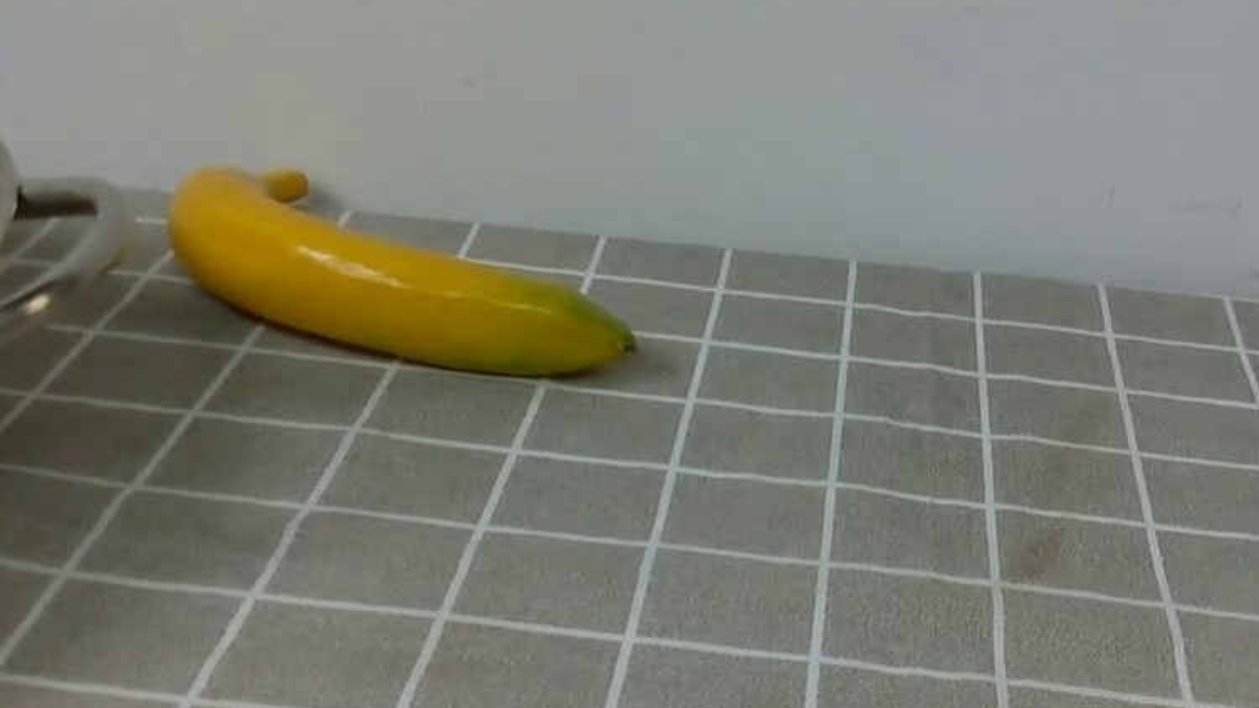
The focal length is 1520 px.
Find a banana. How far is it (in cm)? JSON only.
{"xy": [358, 289], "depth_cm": 49.1}
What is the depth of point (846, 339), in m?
0.542
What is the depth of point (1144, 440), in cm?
49.8
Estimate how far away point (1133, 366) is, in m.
0.540
